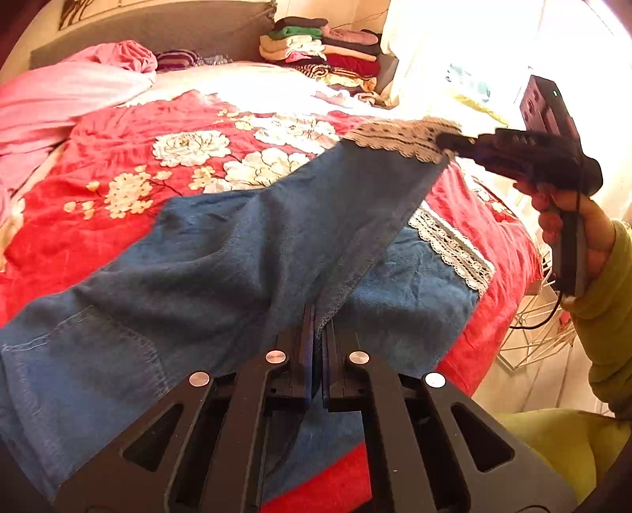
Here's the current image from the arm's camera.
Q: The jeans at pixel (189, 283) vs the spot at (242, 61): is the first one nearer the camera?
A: Yes.
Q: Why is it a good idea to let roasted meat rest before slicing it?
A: Resting helps the meat hold on to its juices when it is cut.
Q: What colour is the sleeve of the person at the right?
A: Yellow-green
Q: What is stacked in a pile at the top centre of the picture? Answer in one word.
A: Clothes
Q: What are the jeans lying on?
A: The jeans are lying on a bed with a floral cover.
